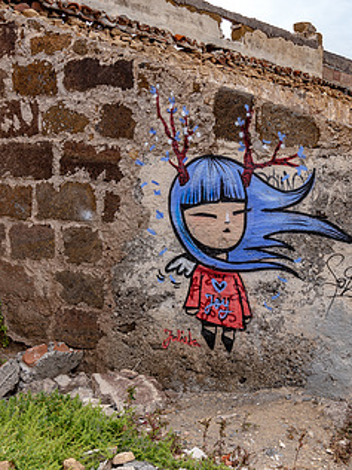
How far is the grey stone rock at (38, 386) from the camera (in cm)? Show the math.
Edge pixels: (20, 391), (56, 384)
Actual span ≈ 22.1 cm
Apparent span = √((56 − 20)² + (391 − 384)²) = 37 px
Focal length ≈ 510 px
Distance = focal length × actual span / apparent span = 510 × 22.1 / 37 = 304.6 cm
